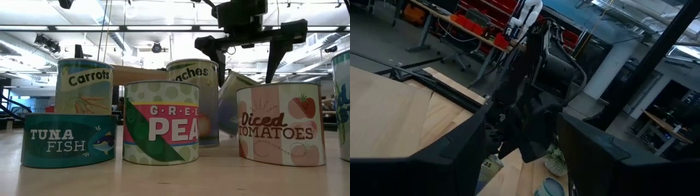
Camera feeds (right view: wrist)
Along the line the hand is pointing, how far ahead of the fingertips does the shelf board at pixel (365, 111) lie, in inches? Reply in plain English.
In the pointing direction, the distance still to close between the jaws and the shelf board at pixel (365, 111) is 8 in.
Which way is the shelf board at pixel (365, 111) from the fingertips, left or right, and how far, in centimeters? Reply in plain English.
Taken left-right from the claw, the shelf board at pixel (365, 111) is located 25 cm to the left.
